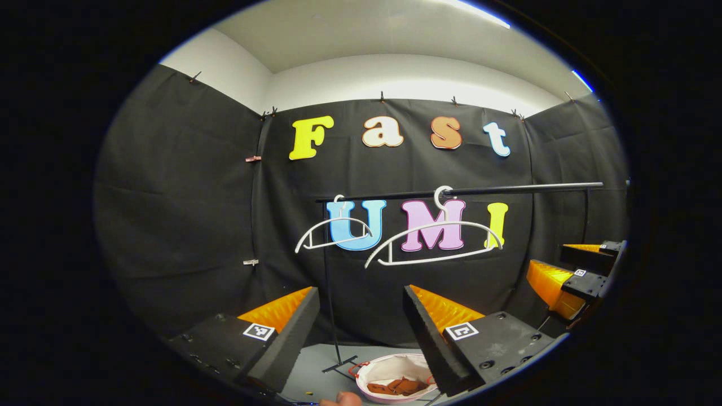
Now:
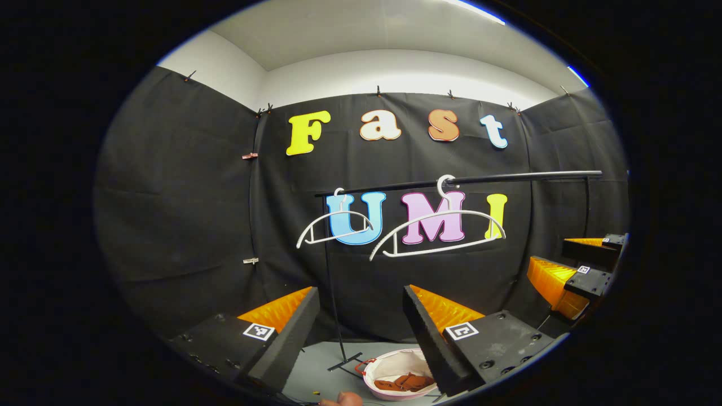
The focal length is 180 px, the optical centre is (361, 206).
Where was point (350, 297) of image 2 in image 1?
[347, 301]
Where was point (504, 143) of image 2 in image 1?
[507, 151]
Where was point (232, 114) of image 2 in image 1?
[236, 117]
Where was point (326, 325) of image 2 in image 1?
[323, 328]
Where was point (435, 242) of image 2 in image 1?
[434, 250]
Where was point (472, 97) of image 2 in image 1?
[476, 104]
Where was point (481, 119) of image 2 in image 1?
[485, 127]
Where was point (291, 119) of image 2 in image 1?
[295, 124]
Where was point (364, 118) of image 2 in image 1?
[367, 124]
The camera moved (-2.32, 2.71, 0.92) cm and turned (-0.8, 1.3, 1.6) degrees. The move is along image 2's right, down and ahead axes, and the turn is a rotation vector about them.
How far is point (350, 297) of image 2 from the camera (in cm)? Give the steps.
Same point in image 1: (347, 301)
Lens distortion: too large to triangulate
Depth by eye: about 103.8 cm
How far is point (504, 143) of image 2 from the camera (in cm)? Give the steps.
Same point in image 1: (507, 151)
Lens distortion: too large to triangulate
Depth by eye: about 78.5 cm
